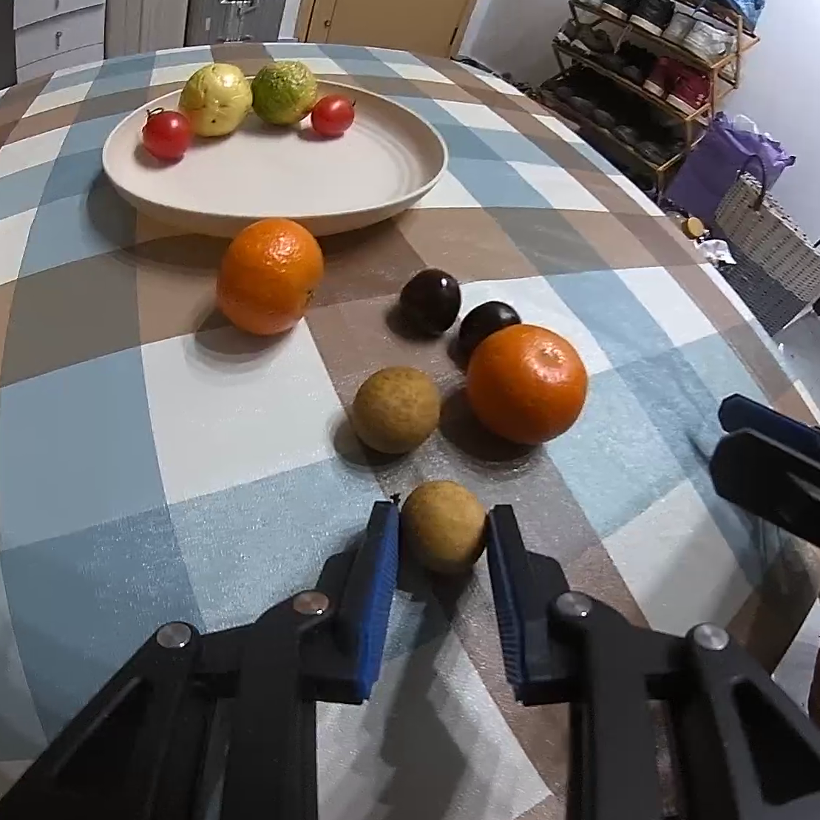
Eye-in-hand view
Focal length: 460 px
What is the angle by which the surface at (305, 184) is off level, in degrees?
1
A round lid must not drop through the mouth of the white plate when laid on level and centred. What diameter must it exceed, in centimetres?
18
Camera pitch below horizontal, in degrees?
54
